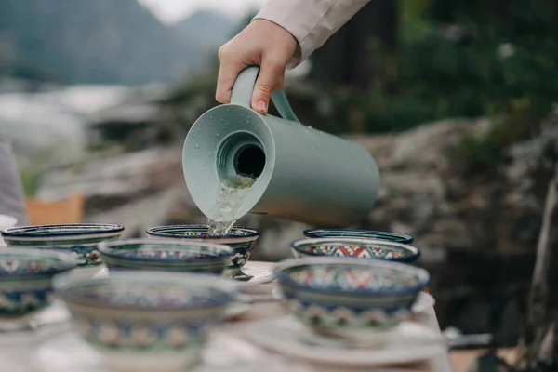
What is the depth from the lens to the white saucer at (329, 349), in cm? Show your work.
Opposite edges: (245, 337), (444, 346)
Physical size parallel to the image plane ≈ 20.5 cm
Size in pixels = √((444 - 245)² + (346 - 337)²) = 199 px
Focal length ≈ 650 px
Depth = focal length · physical size / size in pixels = 650 · 20.5 / 199 = 67.0 cm
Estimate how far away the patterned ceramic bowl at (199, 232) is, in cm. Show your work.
Opposite edges: (146, 232), (250, 254)
Physical size parallel to the image plane ≈ 16.5 cm
Size in pixels = √((250 - 146)² + (254 - 232)²) = 106 px
Depth = focal length · physical size / size in pixels = 650 · 16.5 / 106 = 101.2 cm
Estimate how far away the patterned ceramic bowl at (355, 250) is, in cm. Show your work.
Opposite edges: (290, 245), (420, 252)
Physical size parallel to the image plane ≈ 18.8 cm
Size in pixels = √((420 - 290)² + (252 - 245)²) = 130 px
Depth = focal length · physical size / size in pixels = 650 · 18.8 / 130 = 94.0 cm
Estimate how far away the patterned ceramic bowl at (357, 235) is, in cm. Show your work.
Opposite edges: (303, 231), (413, 238)
Physical size parallel to the image plane ≈ 17.8 cm
Size in pixels = √((413 - 303)² + (238 - 231)²) = 110 px
Depth = focal length · physical size / size in pixels = 650 · 17.8 / 110 = 105.2 cm
